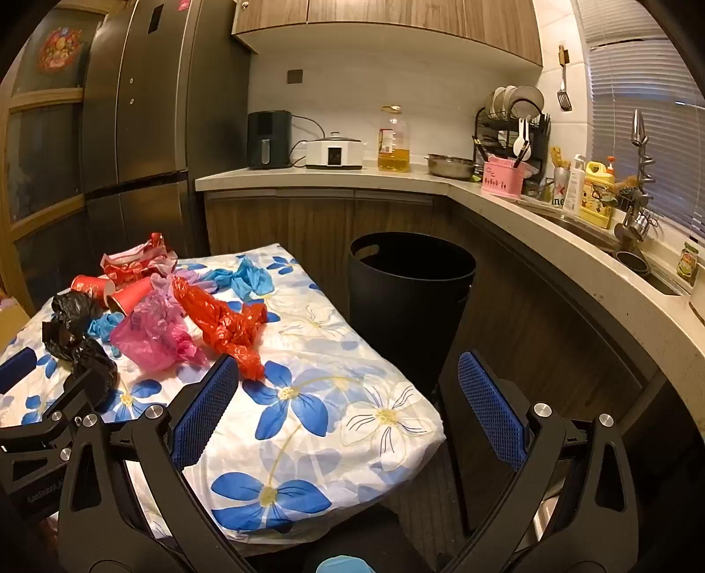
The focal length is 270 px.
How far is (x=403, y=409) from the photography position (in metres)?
0.253

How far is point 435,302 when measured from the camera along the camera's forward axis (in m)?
0.373

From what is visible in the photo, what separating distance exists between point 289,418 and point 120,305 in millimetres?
297

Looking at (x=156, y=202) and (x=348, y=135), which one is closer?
(x=156, y=202)

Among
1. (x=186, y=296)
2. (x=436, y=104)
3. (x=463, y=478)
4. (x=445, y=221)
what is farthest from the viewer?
(x=436, y=104)

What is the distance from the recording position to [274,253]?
0.664 meters

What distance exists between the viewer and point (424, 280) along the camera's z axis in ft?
1.160

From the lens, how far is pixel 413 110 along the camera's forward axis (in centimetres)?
124.9

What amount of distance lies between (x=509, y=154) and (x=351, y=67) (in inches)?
37.76

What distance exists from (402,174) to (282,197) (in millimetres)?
522

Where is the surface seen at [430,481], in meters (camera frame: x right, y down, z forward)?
(0.270, 0.664, 0.671)

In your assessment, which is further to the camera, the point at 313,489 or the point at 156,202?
the point at 156,202

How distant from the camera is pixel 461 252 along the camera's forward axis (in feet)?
1.587

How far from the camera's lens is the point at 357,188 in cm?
93.7

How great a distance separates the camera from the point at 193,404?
71 millimetres

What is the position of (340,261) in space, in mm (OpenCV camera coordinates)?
(-34, -75, 1066)

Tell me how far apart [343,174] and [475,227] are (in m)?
0.481
